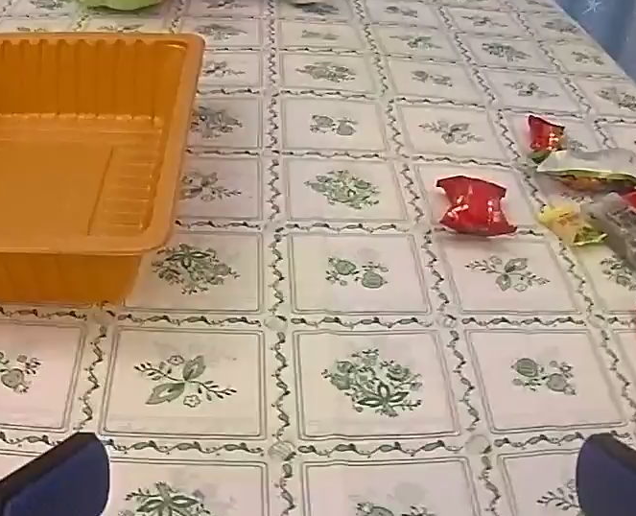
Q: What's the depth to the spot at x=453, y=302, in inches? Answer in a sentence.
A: The spot at x=453, y=302 has a depth from the camera of 17.2 inches.
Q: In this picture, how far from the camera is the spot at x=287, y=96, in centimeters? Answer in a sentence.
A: Along the camera's viewing axis, the spot at x=287, y=96 is 60.7 centimeters out.
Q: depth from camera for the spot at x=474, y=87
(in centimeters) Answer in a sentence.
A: Seen from the camera, the spot at x=474, y=87 lies at a depth of 65.4 centimeters.
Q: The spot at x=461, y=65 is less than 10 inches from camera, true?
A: no
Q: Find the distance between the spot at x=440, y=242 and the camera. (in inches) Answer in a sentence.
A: The camera sees the spot at x=440, y=242 at a depth of 18.8 inches.
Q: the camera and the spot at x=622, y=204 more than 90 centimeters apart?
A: no
